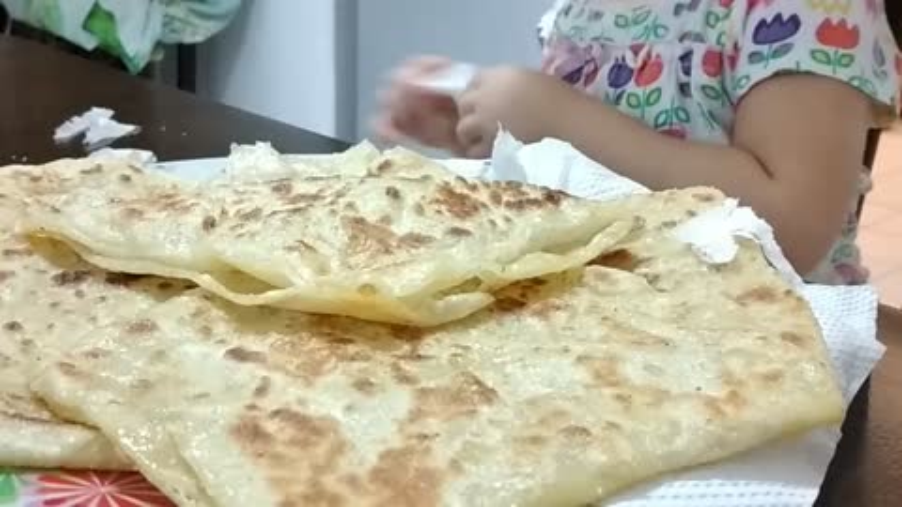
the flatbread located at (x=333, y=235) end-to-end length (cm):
22.5
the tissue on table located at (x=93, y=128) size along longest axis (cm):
3.8
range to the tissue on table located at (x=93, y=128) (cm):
109.0
